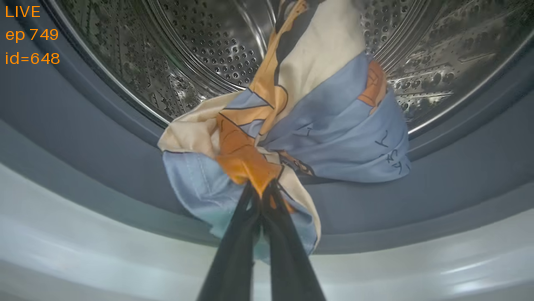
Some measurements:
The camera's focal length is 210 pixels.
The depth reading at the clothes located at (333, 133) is one hundred twenty millimetres.
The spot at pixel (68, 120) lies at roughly one hundred nine millimetres from the camera.
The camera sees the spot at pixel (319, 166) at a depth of one hundred thirty-six millimetres.
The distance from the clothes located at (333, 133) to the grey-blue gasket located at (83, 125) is one hundred forty-seven millimetres.
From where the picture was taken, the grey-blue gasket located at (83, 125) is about one hundred sixteen millimetres away.
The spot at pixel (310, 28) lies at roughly one hundred fifteen millimetres from the camera.
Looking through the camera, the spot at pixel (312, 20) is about one hundred fourteen millimetres away.
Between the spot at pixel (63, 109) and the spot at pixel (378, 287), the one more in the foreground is the spot at pixel (63, 109).
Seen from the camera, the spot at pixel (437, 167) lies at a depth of one hundred thirty-two millimetres.
